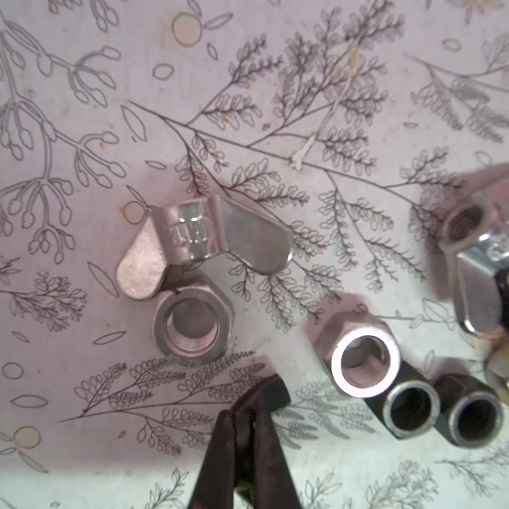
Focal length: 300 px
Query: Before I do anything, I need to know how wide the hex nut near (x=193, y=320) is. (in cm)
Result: ~2.3 cm.
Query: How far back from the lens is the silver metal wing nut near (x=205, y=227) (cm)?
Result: ~8.4 cm.
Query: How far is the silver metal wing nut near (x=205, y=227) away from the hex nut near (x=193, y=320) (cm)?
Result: ~3.3 cm.
